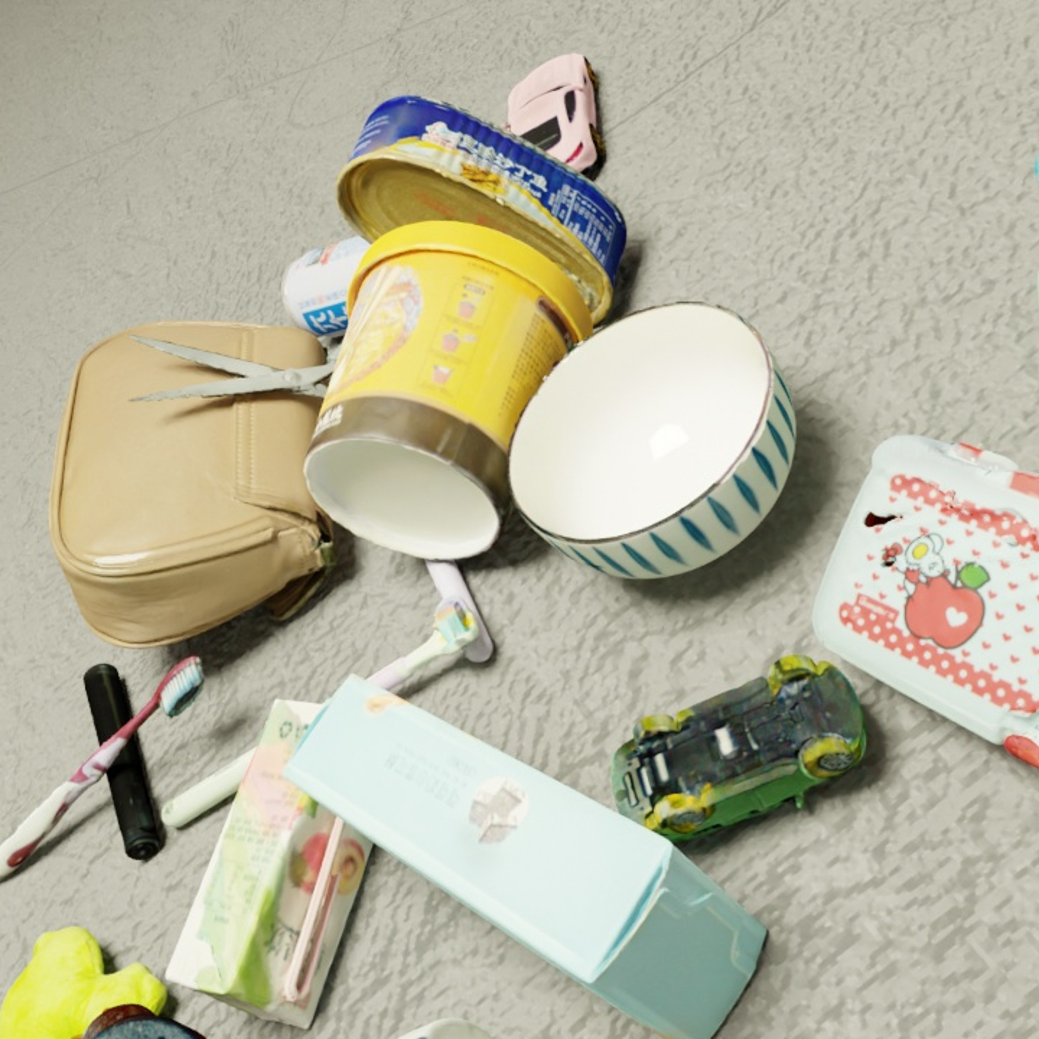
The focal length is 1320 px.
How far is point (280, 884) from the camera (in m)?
0.522
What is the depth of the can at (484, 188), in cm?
65.8
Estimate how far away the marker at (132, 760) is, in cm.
68.2
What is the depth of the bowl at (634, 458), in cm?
54.0
